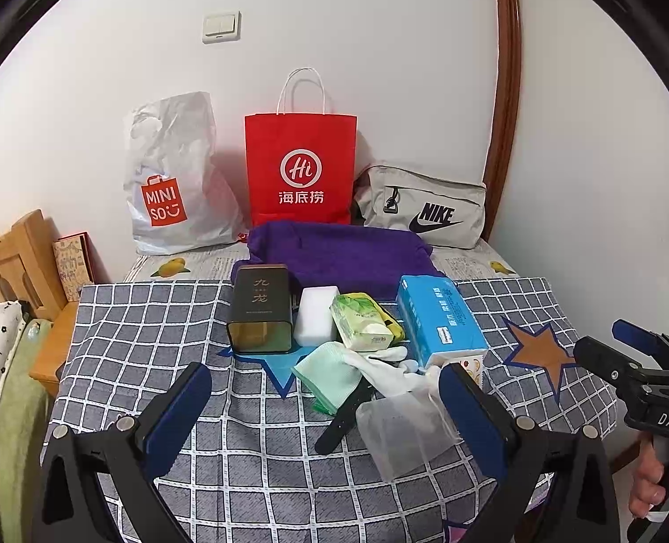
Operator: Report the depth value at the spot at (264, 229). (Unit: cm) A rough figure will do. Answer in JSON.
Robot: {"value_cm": 55}
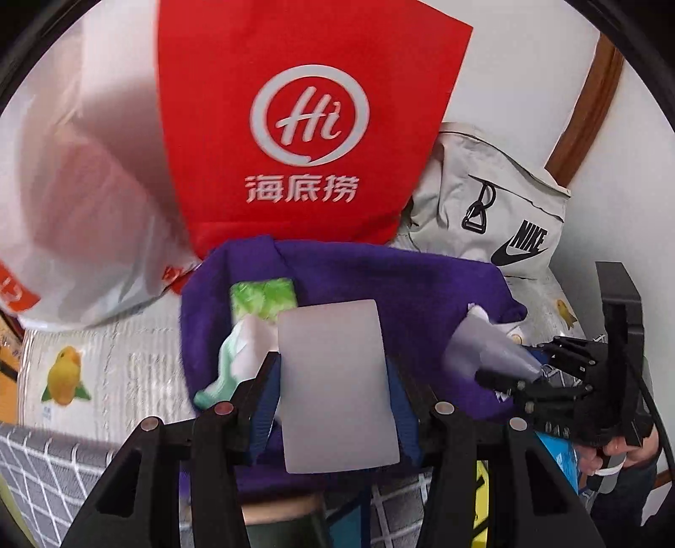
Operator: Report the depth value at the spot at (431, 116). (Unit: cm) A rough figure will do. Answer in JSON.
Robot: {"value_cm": 17}
